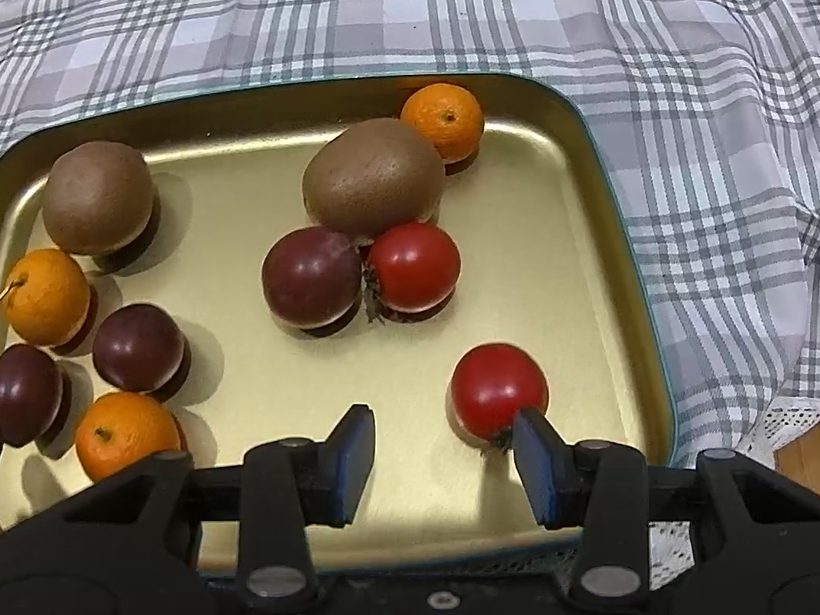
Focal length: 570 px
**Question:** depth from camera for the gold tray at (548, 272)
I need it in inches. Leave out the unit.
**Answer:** 9.8

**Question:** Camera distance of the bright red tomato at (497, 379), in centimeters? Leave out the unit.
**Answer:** 19.4

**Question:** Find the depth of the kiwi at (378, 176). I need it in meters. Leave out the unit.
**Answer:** 0.218

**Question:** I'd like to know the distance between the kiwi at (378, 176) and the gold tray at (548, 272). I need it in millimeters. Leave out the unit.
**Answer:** 85

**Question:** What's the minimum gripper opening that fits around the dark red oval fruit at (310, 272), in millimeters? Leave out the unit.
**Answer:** 40

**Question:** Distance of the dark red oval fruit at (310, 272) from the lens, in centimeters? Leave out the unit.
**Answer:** 20.8

